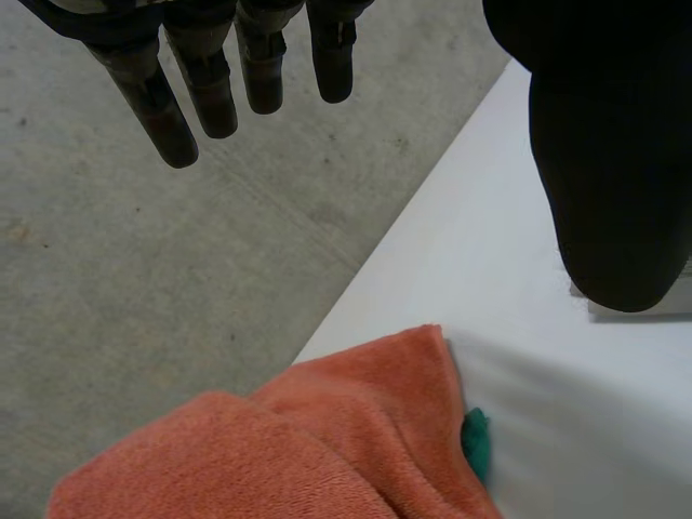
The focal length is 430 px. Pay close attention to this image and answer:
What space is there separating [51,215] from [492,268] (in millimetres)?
554

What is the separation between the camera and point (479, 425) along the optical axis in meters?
0.28

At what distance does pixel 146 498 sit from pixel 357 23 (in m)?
0.70

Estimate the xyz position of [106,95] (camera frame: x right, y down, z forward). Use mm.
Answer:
(-326, -227, 570)

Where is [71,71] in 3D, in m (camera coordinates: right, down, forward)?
(-0.364, -0.253, 0.556)

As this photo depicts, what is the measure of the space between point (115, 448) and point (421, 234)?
1.411 feet

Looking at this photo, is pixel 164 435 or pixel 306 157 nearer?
pixel 164 435

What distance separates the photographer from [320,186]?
0.68 meters

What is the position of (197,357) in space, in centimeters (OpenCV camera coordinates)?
(-22.1, 13.9, 62.6)

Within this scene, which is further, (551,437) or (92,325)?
(92,325)

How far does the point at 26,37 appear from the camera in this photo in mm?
538

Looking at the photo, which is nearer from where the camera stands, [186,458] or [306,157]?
[186,458]

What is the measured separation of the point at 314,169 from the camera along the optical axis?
2.203ft

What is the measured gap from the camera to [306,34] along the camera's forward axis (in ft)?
2.16

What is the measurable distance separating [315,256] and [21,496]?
51.3 cm

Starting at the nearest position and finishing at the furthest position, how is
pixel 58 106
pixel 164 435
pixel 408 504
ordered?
pixel 408 504 → pixel 164 435 → pixel 58 106

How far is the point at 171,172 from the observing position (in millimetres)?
602

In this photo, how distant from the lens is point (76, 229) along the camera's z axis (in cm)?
56.6

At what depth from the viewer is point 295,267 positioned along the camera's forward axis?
0.67 m

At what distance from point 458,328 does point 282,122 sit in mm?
436

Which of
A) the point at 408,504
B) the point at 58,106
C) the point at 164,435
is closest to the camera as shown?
the point at 408,504

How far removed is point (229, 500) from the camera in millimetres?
215

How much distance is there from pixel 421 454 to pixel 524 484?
0.06 m
